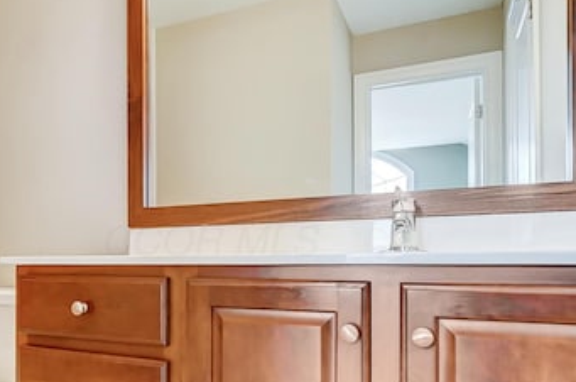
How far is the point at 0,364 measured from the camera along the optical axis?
4.93ft

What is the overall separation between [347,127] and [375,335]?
0.64 meters

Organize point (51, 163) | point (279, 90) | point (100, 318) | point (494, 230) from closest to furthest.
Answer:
point (100, 318) < point (494, 230) < point (279, 90) < point (51, 163)

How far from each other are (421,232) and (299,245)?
0.30 m

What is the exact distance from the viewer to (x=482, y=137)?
1.25 meters

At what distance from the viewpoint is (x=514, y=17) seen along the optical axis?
128cm

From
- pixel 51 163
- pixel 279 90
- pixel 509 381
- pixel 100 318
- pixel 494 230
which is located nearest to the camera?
pixel 509 381

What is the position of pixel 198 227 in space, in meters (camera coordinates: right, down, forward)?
(-0.27, 0.11, 1.43)

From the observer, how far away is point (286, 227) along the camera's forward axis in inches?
52.9

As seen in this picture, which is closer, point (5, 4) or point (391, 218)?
point (391, 218)

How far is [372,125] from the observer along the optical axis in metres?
1.32

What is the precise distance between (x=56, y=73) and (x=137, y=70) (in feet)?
1.25

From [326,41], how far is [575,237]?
751 mm

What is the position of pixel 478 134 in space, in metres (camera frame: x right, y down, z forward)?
(0.43, -0.12, 1.25)

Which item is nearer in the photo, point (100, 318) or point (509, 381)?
point (509, 381)

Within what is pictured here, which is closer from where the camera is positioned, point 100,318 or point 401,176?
point 100,318

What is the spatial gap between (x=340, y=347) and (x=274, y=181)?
2.04 ft

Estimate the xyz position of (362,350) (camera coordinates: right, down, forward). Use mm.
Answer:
(121, 270, 836)

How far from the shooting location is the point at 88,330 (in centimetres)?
102

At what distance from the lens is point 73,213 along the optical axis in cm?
162

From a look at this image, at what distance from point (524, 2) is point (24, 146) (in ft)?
5.18

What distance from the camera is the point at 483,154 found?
124cm

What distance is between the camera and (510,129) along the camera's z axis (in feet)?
4.07
